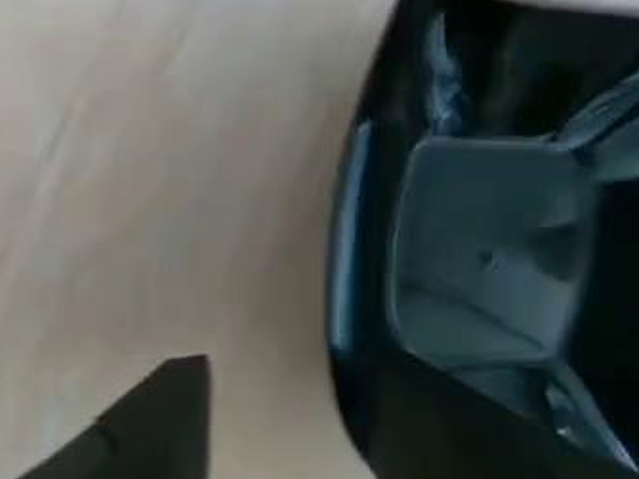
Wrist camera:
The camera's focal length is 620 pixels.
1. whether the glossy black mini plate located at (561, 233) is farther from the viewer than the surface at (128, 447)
Yes
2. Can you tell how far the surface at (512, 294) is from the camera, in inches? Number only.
4.5
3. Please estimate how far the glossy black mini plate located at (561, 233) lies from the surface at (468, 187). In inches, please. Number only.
0.8
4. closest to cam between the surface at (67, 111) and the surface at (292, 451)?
surface at (67, 111)
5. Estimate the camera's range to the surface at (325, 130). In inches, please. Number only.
4.6
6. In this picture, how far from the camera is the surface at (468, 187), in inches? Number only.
4.4
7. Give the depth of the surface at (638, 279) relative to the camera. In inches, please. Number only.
4.8
